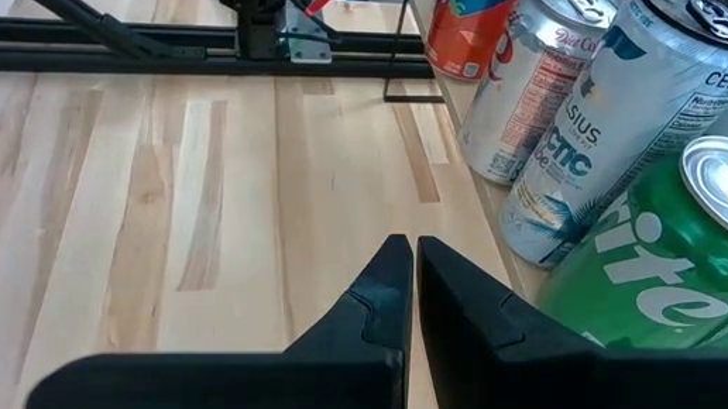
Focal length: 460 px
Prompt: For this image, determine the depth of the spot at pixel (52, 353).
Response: about 34.5 centimeters

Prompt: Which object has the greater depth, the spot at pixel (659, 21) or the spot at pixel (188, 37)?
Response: the spot at pixel (188, 37)

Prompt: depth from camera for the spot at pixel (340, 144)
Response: about 51.0 centimeters

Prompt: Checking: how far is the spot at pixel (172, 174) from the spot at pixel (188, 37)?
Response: about 20.6 centimeters

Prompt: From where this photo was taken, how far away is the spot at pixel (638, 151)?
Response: about 18.7 centimeters

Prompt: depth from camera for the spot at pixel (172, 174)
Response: about 45.5 centimeters

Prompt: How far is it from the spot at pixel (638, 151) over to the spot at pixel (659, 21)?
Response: about 5.4 centimeters

